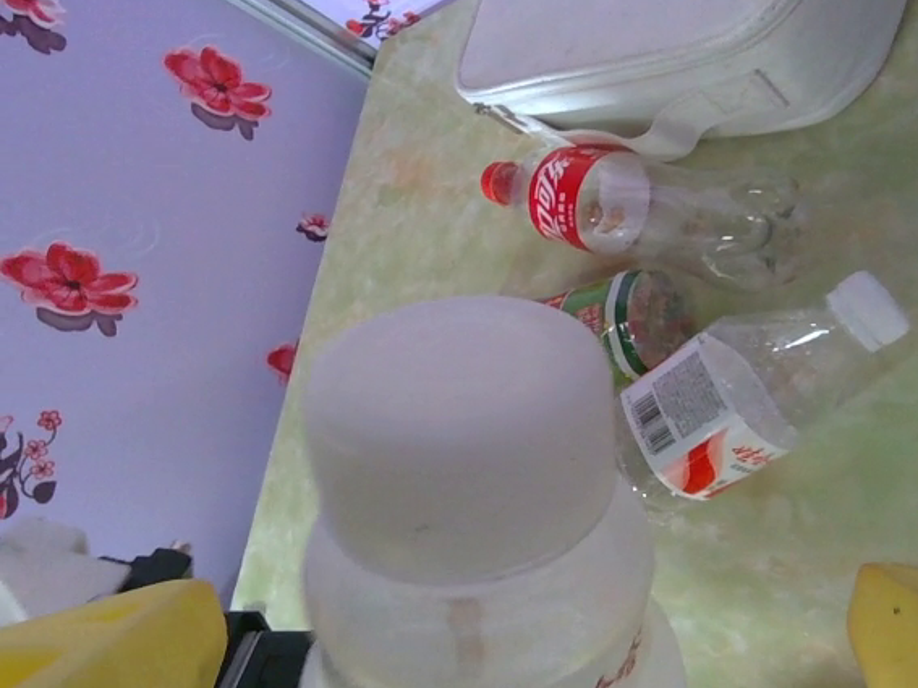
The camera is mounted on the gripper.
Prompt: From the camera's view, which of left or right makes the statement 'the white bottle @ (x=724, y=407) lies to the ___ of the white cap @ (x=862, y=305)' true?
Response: left

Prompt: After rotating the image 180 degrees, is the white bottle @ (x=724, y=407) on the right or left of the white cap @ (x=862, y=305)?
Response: right

